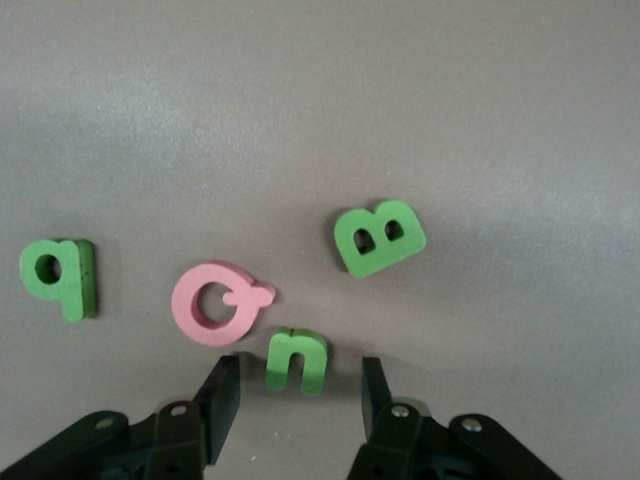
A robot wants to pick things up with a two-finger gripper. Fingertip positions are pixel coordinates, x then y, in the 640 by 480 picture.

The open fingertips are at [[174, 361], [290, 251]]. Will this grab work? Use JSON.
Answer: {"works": true}

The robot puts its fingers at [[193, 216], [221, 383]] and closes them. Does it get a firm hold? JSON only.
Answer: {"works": true}

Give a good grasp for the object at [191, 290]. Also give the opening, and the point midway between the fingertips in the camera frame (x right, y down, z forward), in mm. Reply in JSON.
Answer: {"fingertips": [[165, 345], [287, 252]], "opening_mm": 63, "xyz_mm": [-39, 22, 154]}

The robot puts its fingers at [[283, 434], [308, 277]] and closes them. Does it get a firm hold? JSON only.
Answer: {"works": true}

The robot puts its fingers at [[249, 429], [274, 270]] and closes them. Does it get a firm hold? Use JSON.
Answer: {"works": false, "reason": "slips"}

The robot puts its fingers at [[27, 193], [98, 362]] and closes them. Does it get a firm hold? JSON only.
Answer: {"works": true}

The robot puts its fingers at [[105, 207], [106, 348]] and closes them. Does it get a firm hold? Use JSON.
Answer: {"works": false, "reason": "slips"}

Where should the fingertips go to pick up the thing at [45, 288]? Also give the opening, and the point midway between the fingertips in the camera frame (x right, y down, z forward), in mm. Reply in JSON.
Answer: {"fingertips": [[3, 278], [118, 279]], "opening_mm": 47, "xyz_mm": [-105, 14, 154]}

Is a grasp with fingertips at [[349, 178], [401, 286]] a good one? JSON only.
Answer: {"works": true}

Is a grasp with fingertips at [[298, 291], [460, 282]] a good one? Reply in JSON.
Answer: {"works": false, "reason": "slips"}

